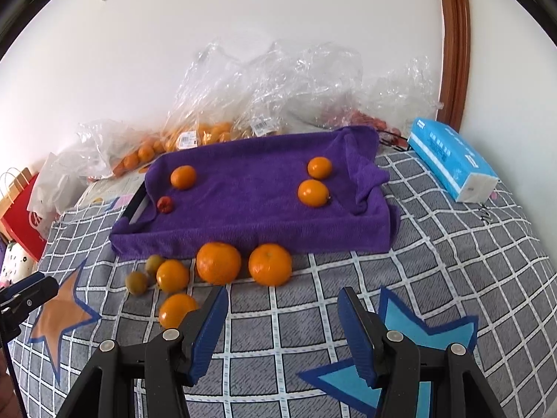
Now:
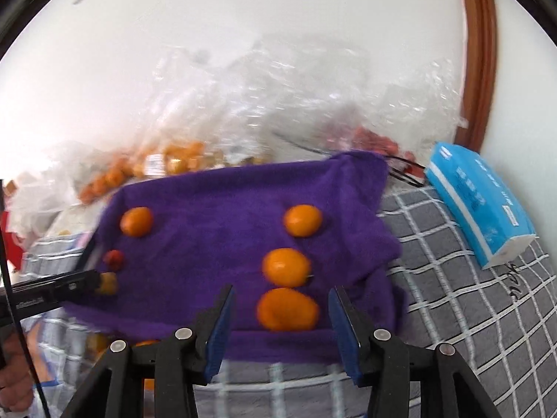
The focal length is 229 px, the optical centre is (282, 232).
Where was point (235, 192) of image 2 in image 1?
[264, 155]
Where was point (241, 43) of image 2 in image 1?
[260, 44]
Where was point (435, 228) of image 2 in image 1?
[416, 175]
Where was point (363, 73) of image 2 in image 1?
[357, 69]
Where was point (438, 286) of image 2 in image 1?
[421, 208]
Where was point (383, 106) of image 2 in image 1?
[374, 94]
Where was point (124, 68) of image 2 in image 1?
[156, 60]
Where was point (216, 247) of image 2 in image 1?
[256, 188]
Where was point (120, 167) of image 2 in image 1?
[151, 145]
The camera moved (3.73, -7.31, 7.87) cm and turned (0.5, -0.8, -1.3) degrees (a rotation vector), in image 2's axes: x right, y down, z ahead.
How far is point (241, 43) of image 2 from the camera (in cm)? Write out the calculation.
In image 1: (260, 44)
Lens distortion: too large to triangulate
Estimated depth ≈ 28.8 cm
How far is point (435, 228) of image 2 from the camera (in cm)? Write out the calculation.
In image 1: (416, 175)
Lens distortion: too large to triangulate
Estimated depth ≈ 20.9 cm
